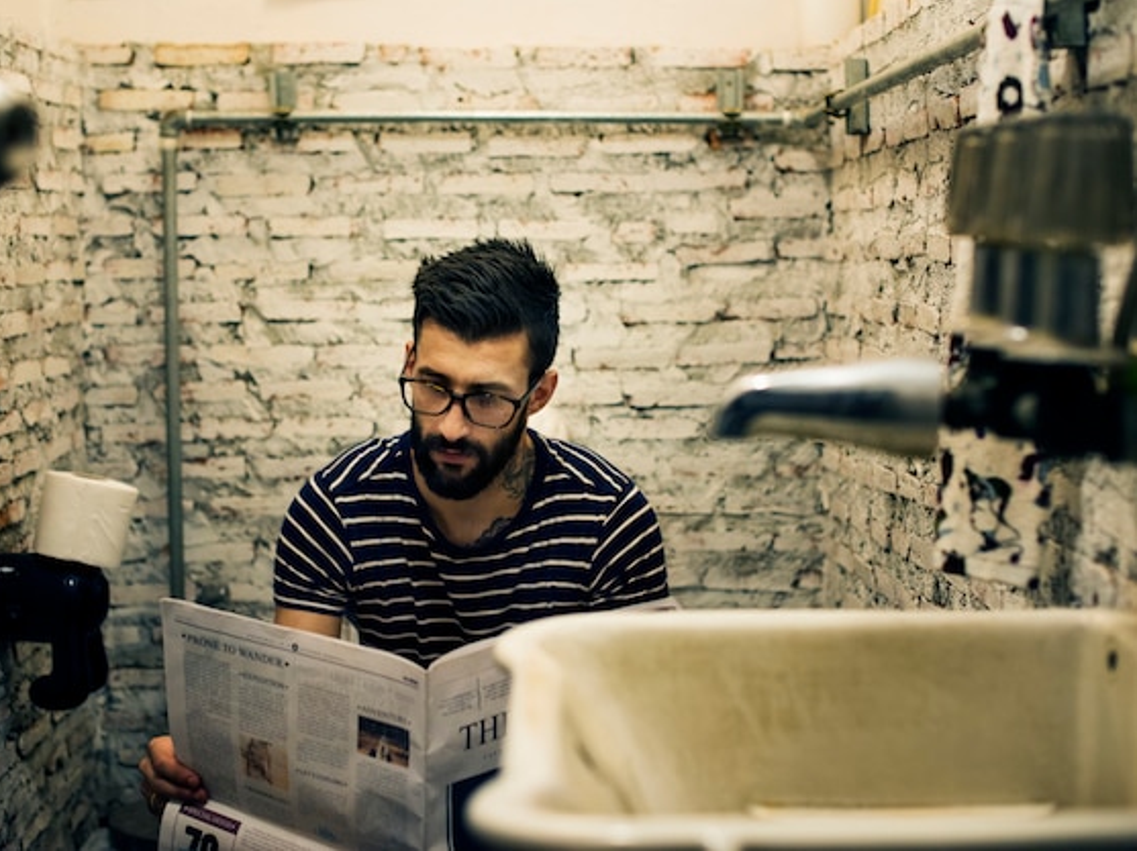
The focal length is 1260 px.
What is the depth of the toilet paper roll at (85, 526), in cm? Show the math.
Opposite edges: (37, 508), (130, 529)
Physical size ≈ 17.9 cm
Size in pixels = sqrt((130 - 37)^2 + (529 - 508)^2) = 95 px
Depth = focal length * physical size / size in pixels = 1260 * 17.9 / 95 = 237.4 cm
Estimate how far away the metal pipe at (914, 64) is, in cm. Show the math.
Opposite edges: (827, 109), (983, 34)
Physical size ≈ 30.9 cm
Size in pixels = sqrt((983 - 827)^2 + (109 - 34)^2) = 173 px
Depth = focal length * physical size / size in pixels = 1260 * 30.9 / 173 = 225.1 cm
